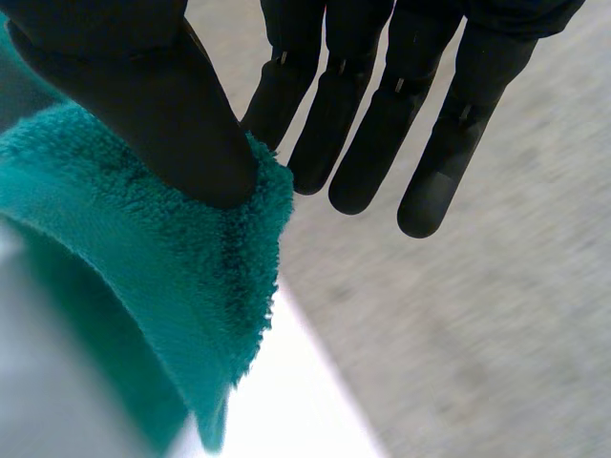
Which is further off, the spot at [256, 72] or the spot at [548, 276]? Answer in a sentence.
I think the spot at [256, 72].
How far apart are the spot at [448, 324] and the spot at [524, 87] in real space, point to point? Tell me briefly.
Close to 35.4 centimetres.
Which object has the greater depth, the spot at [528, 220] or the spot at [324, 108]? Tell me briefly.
the spot at [528, 220]
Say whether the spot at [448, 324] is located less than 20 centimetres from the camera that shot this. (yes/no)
no
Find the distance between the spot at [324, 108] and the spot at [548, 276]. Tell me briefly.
About 47.7 centimetres apart.
